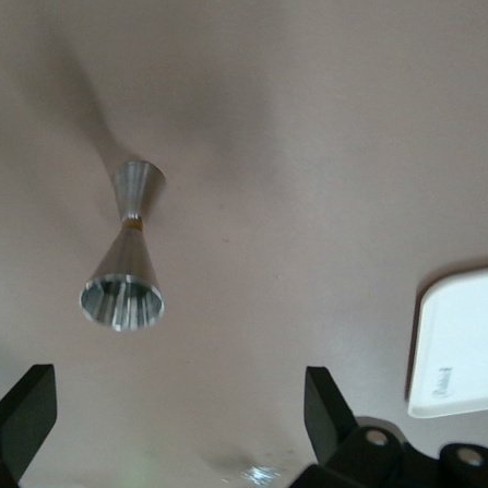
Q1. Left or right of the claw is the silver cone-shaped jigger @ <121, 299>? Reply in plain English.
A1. To grasp the silver cone-shaped jigger @ <121, 299>, the jaws have to slide left.

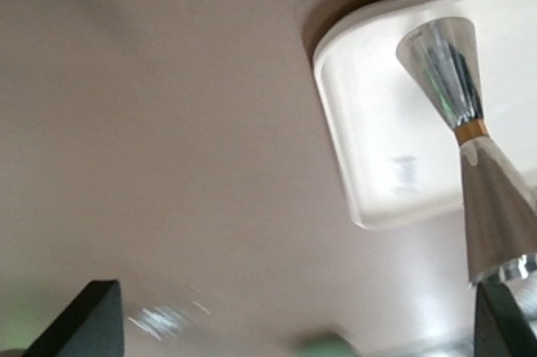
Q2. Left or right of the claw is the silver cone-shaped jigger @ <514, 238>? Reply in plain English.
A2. To grasp the silver cone-shaped jigger @ <514, 238>, the jaws have to slide right.

